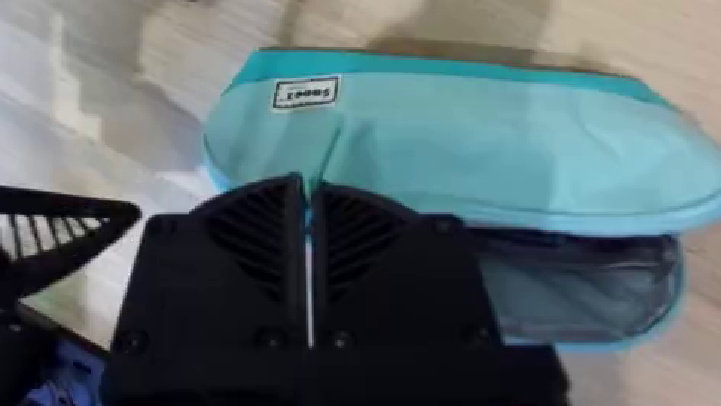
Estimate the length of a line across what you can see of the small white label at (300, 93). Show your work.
Physical span ≈ 3.1 cm
Edges: (275, 96), (338, 91)
Apparent span = √((338 - 275)² + (96 - 91)²) = 63 px
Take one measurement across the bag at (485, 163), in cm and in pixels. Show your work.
Physical span ≈ 21.5 cm
Edges: (272, 50), (683, 268)
Apparent span = √((683 - 272)² + (268 - 50)²) = 465 px
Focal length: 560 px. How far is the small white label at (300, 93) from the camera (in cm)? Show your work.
Distance from the camera = focal length · physical span / apparent span = 560 · 3.1 / 63 = 27.6 cm
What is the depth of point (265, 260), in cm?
14.0
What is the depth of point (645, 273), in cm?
24.7
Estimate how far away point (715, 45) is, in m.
0.264
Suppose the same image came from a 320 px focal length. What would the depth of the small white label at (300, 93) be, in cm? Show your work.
Distance from the camera = focal length · physical span / apparent span = 320 · 3.1 / 63 = 15.7 cm
